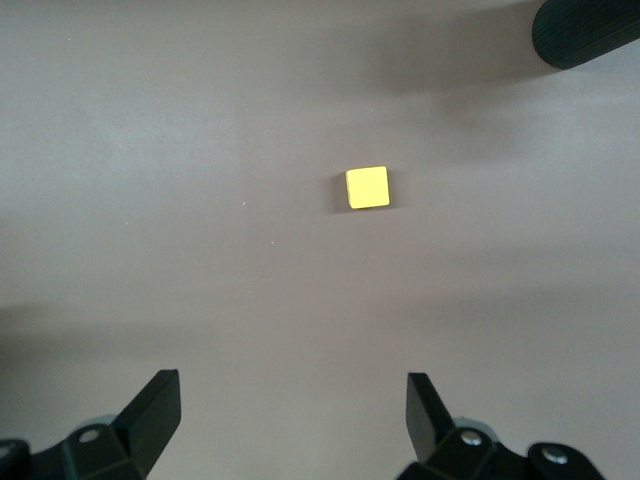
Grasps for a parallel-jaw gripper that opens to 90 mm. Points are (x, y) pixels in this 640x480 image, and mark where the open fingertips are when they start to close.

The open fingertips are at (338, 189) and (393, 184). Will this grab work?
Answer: Yes

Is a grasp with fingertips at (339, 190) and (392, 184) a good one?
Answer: Yes

